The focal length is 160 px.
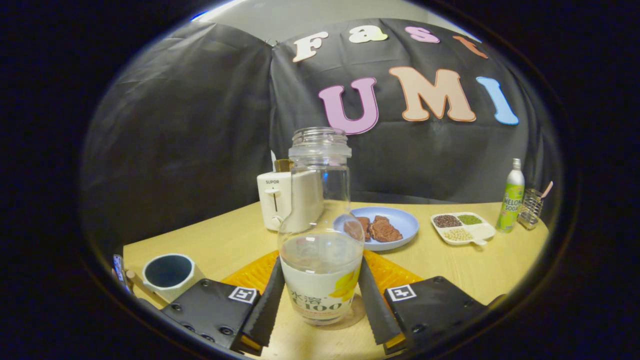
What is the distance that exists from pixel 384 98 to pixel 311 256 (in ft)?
2.552

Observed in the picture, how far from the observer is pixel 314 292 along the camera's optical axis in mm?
92

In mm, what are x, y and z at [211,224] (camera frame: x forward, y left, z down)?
(444, 377, 145)

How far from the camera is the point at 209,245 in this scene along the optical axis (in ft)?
1.034

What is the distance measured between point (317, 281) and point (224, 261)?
28.5cm

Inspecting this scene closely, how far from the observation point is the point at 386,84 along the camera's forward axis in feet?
1.901

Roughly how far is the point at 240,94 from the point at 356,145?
0.818 m

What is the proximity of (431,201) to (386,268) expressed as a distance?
0.645 metres

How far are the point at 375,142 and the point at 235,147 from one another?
75.0cm

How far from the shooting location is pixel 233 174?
0.818m

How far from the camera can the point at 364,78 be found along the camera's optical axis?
62.9cm

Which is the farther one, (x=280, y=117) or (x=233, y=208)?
(x=280, y=117)

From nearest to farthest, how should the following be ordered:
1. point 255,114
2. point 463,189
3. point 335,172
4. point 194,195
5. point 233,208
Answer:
point 335,172 → point 463,189 → point 194,195 → point 233,208 → point 255,114

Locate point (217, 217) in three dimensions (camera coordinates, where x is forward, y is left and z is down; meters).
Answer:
(0.512, 0.395, 0.132)

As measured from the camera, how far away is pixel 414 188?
24.78 inches

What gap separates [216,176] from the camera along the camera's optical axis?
2.362 feet

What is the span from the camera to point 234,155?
81.7cm

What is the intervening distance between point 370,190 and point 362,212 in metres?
0.368

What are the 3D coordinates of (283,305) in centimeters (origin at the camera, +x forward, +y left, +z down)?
(16.3, 5.6, 19.0)

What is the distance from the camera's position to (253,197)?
37.37 inches

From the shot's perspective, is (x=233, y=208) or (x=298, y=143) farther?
(x=233, y=208)

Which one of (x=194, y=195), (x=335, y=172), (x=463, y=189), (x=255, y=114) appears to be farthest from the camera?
(x=255, y=114)

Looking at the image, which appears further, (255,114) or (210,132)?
(255,114)
